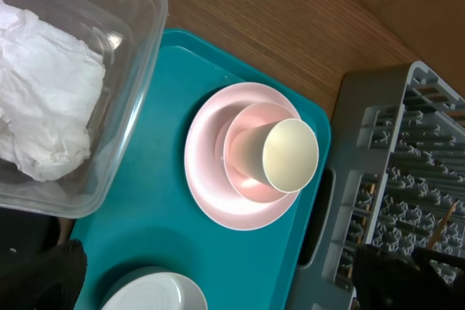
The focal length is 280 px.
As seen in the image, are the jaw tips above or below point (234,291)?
The jaw tips appear above point (234,291) in the image.
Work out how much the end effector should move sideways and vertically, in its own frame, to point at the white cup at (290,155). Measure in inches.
In the gripper's own frame, pointing the fingers straight at the white cup at (290,155) calls for a shift of 2.9 in right and 2.2 in down.
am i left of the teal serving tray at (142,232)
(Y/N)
N.
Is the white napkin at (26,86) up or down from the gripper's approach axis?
To aim directly at the white napkin at (26,86), the end effector must shift, in its own frame, up.
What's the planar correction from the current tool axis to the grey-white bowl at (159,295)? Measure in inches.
The sideways and vertical offset from the gripper's axis to the grey-white bowl at (159,295) is 2.8 in left and 8.5 in down.
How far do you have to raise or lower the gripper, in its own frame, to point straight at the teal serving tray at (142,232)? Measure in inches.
The TCP, moving up or down in the gripper frame to center on the teal serving tray at (142,232), needs to go 5.7 in down.
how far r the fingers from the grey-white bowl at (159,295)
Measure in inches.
The fingertips are 10.7 in from the grey-white bowl at (159,295).
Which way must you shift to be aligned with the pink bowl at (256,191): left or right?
The pink bowl at (256,191)? right.
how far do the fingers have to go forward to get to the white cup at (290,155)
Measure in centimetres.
Something like 19.1 cm.
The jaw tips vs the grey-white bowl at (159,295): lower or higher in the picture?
The jaw tips are higher in the picture.
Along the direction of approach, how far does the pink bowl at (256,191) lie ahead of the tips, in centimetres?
About 20.7 cm, forward only.
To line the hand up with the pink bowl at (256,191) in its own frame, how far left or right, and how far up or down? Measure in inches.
The in-plane displacement from the gripper axis to the pink bowl at (256,191) amounts to 1.7 in right and 4.4 in down.
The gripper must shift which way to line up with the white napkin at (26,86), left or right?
From what I can see, left.
